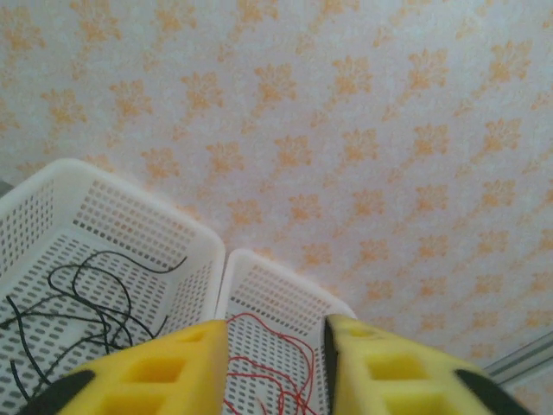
[INFO] fingertips → the wallpaper seen at (359, 142): 40.8 centimeters
